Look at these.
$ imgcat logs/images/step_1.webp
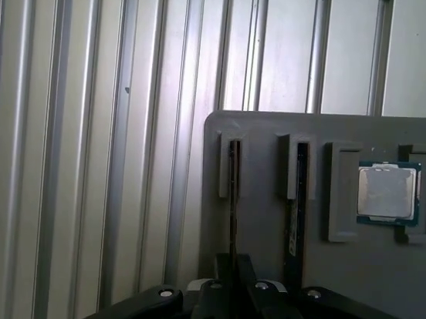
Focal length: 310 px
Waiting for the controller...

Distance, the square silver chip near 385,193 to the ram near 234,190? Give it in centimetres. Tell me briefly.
Approximately 8.7 cm.

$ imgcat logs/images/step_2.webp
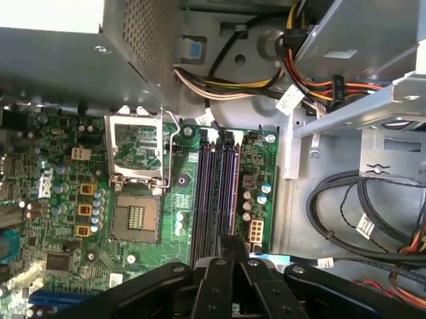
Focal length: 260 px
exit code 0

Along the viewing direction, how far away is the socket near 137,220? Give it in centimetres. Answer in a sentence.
Its depth is about 23.2 cm.

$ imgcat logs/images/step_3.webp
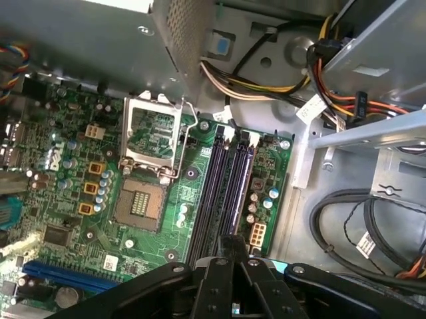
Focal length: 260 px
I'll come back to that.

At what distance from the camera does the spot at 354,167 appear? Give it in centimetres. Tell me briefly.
Roughly 23.9 cm from the viewpoint.

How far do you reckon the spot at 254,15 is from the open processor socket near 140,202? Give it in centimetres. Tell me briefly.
roughly 19.9 cm

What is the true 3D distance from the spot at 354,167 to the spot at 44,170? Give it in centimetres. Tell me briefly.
Around 28.3 cm, point to point.

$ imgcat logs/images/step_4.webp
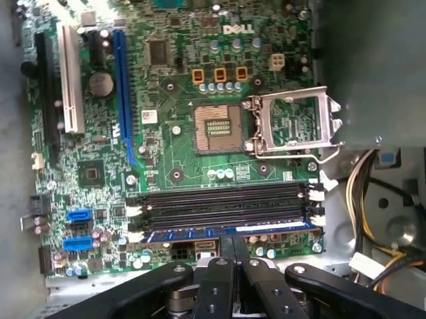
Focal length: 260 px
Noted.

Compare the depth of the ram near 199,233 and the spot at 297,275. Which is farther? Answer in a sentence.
The ram near 199,233 is farther.

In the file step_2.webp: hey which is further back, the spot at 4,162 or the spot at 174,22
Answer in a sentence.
The spot at 4,162 is more distant.

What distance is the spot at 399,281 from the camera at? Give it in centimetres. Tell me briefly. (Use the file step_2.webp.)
Close to 22.6 cm.

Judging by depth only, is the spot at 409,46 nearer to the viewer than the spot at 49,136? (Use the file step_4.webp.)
yes

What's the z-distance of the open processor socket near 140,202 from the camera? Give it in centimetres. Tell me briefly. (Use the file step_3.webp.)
23.1 cm from the camera.

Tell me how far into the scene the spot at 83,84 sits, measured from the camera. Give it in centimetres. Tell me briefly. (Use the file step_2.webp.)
16.1 cm.

